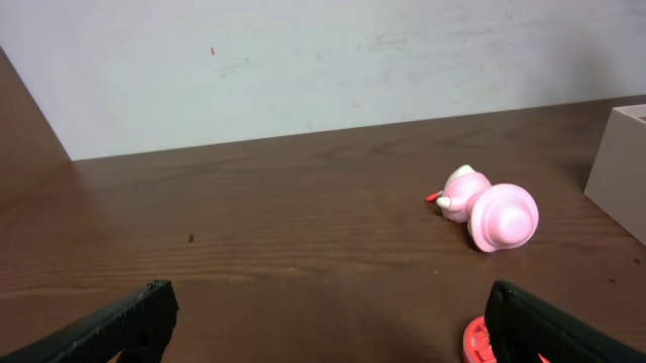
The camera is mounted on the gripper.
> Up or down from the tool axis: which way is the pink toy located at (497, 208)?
Move down.
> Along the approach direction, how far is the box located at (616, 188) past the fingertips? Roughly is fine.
The box located at (616, 188) is 22 cm ahead.
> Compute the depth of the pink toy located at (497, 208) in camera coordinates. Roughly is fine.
It's roughly 29 cm from the lens.
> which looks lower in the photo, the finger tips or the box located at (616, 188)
In the photo, the finger tips appear lower than the box located at (616, 188).
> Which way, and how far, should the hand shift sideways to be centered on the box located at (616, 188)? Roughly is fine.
29 cm right.
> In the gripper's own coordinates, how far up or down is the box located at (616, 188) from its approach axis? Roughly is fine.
Move the gripper 7 cm down.
